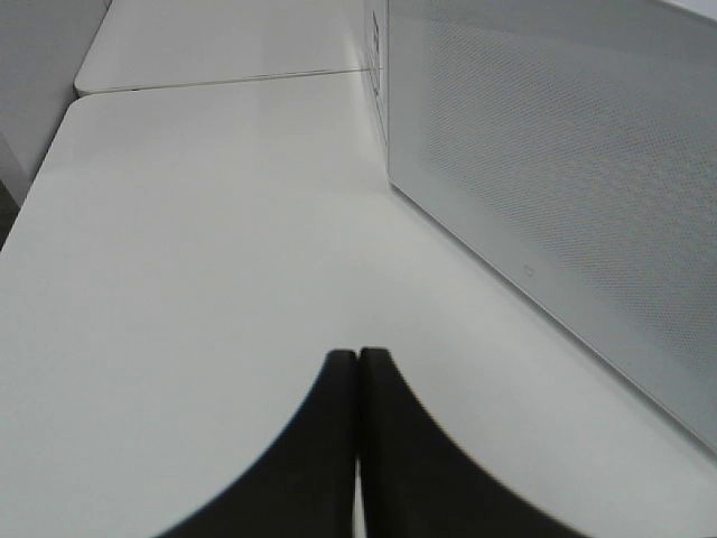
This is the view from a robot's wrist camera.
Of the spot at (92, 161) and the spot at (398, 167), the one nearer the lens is the spot at (398, 167).
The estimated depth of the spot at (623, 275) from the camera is 12.4 in.
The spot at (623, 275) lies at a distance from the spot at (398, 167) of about 8.1 in.
